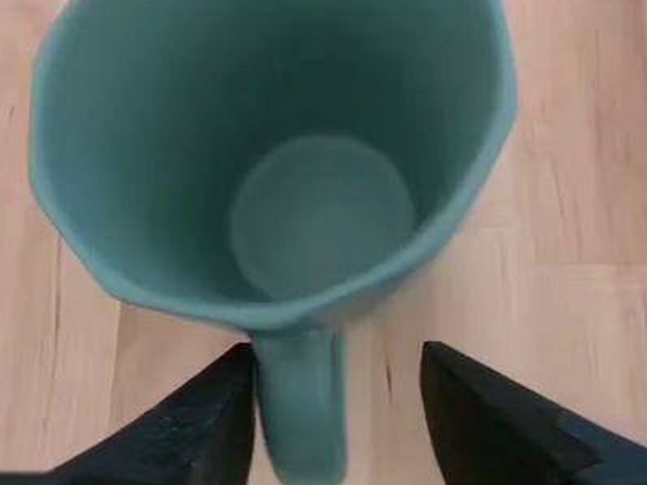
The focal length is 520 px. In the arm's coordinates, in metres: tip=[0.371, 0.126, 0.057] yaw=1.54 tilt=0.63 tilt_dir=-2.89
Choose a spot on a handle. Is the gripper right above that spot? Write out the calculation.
Handle: pixel (301, 375)
Spot straight below the gripper: (347, 360)
Gap right in the picture ≈ -0.007 m
Gap up in the picture ≈ -0.004 m
Picture right, in the arm's axes = (cos(yaw), sin(yaw)) = (cos(1.54), sin(1.54)) = (0.031, 1.000)
Picture up, in the arm's axes = (-sin(yaw), cos(yaw)) = (-1.000, 0.031)
Move = gap right · picture right + gap up · picture up = -0.007 · (0.031, 1.000) + (-0.004) · (-1.000, 0.031) = (0.004, -0.007) m
New position = tip + move = (0.371, 0.126) + (0.004, -0.007) = (0.375, 0.119) m
Length of the move = √(0.004² + (-0.007)²) = 0.008 m
Lined up (within 0.02 m)? 0.008 < 0.02, so yes
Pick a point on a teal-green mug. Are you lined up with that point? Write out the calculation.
Teal-green mug: pixel (275, 112)
Spot straight below the gripper: (347, 360)
Gap right in the picture ≈ -0.024 m
Gap up in the picture ≈ 0.080 m
Picture right, in the arm's axes = (cos(yaw), sin(yaw)) = (cos(1.54), sin(1.54)) = (0.031, 1.000)
Picture up, in the arm's axes = (-sin(yaw), cos(yaw)) = (-1.000, 0.031)
Move = gap right · picture right + gap up · picture up = -0.024 · (0.031, 1.000) + 0.080 · (-1.000, 0.031) = (-0.081, -0.022) m
New position = tip + move = (0.371, 0.126) + (-0.081, -0.022) = (0.290, 0.104) m
Length of the move = √((-0.081)² + (-0.022)²) = 0.084 m
Lined up (within 0.02 m)? 0.084 ≥ 0.02, so no
